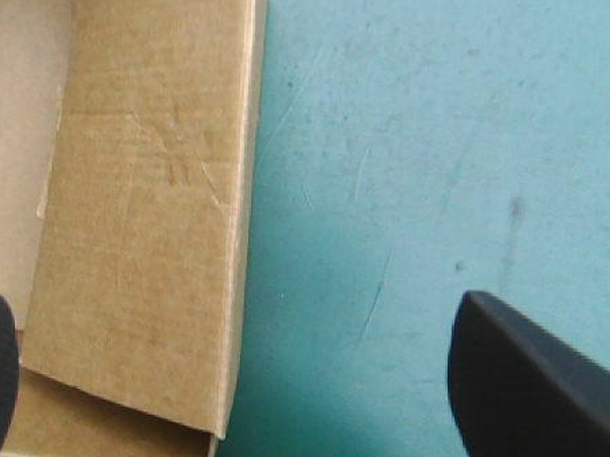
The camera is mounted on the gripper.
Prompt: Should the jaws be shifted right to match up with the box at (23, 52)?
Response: Nope.

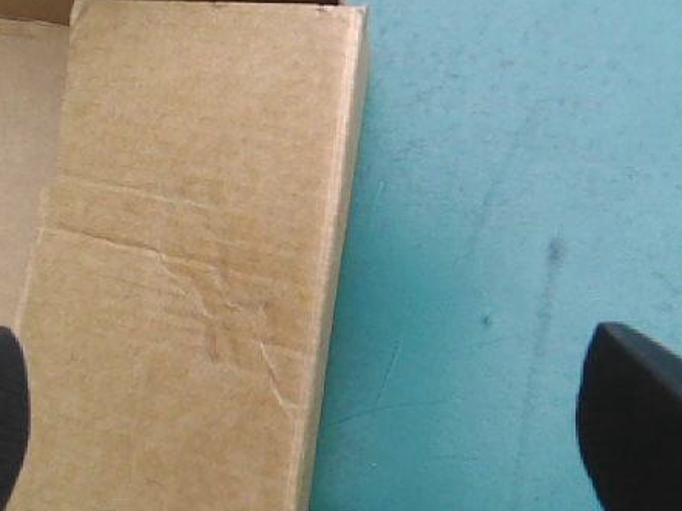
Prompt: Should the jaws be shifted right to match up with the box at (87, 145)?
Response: Nope.

